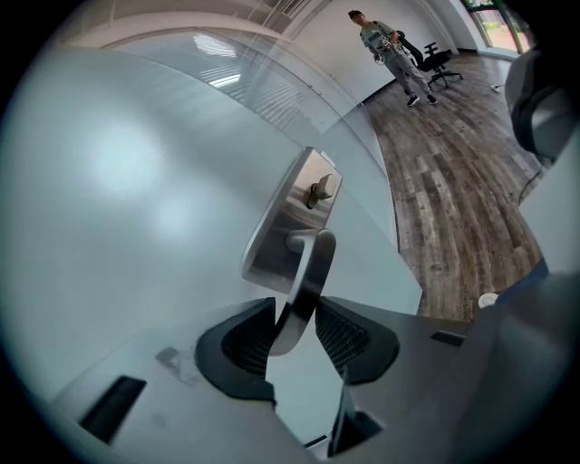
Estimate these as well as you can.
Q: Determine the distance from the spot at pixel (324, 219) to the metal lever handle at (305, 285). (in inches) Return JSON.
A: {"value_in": 3.1}
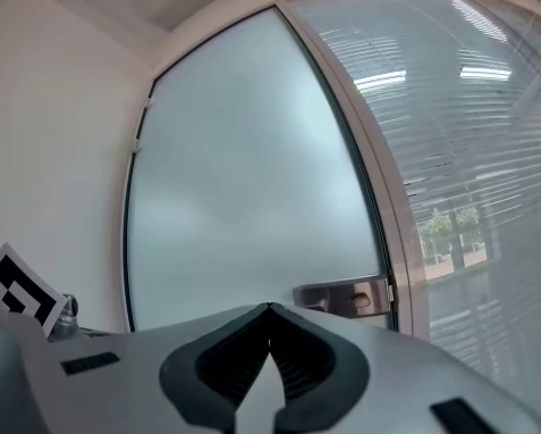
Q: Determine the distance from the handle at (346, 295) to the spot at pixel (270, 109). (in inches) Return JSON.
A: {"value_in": 18.5}
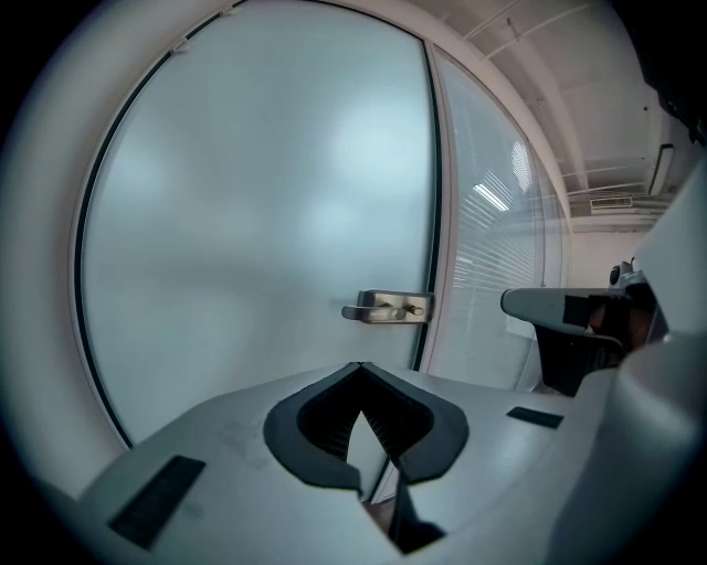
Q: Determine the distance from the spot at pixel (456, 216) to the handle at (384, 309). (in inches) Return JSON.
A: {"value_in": 12.2}
